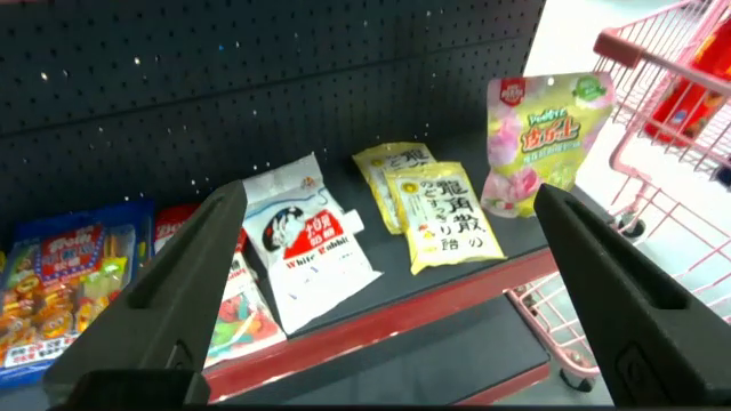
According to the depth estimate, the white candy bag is forty-nine centimetres from the camera.
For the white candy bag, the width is twelve centimetres.
